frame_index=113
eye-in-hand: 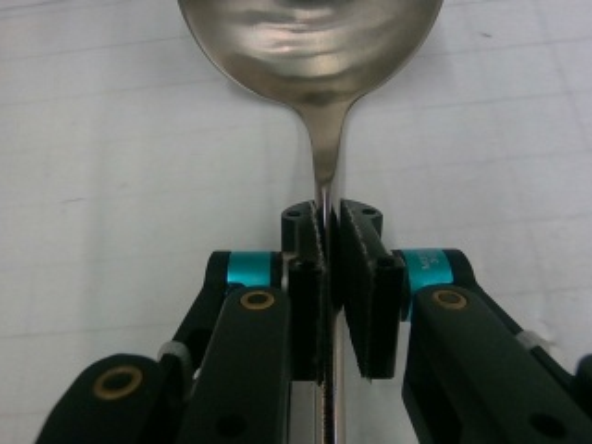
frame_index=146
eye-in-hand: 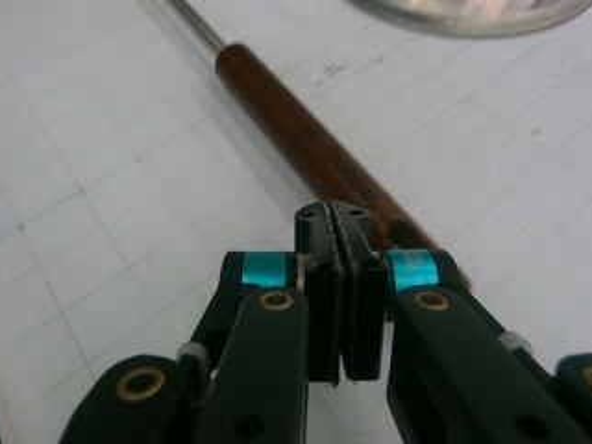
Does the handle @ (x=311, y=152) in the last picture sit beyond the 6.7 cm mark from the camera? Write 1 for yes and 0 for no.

1

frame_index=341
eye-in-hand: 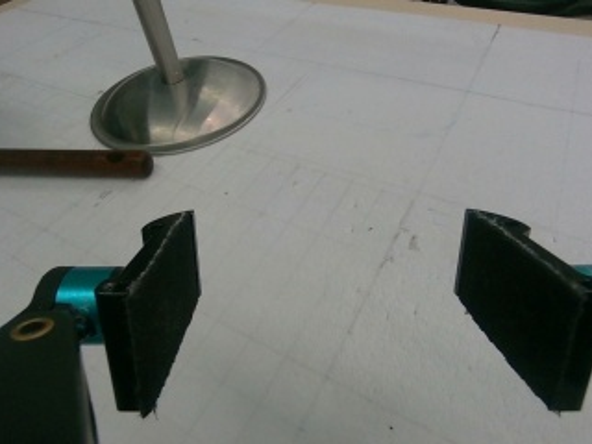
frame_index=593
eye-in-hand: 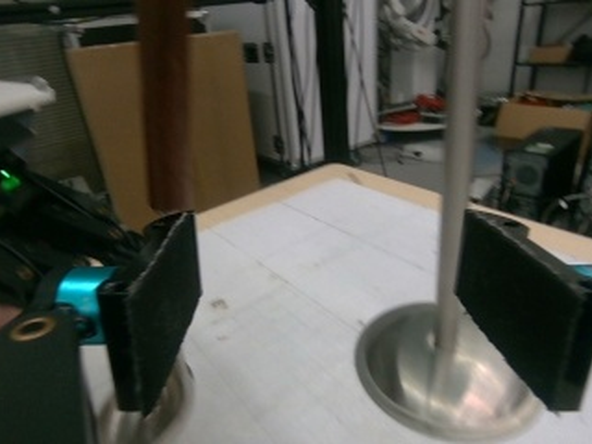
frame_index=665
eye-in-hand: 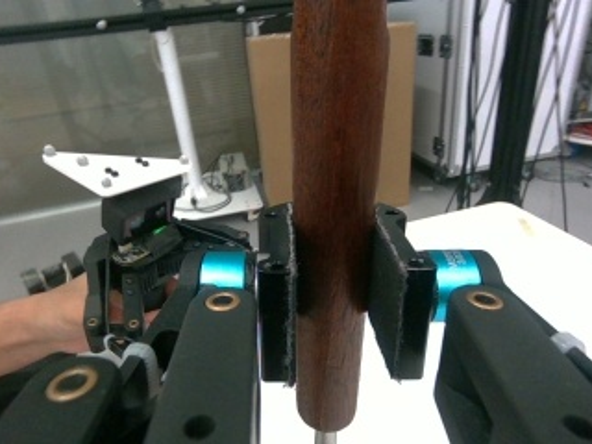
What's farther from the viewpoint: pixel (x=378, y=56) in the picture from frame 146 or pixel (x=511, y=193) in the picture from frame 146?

pixel (x=378, y=56) in the picture from frame 146

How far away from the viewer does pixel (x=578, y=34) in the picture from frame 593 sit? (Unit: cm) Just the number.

291.0

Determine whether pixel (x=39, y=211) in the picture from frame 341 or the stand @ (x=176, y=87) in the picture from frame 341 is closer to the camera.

pixel (x=39, y=211) in the picture from frame 341

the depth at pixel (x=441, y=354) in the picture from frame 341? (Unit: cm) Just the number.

17.9

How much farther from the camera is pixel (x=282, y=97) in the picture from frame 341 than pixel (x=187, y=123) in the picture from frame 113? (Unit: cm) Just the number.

20.2

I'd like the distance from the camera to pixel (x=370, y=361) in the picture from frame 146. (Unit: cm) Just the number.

7.4

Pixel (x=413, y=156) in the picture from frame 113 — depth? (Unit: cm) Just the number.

12.2

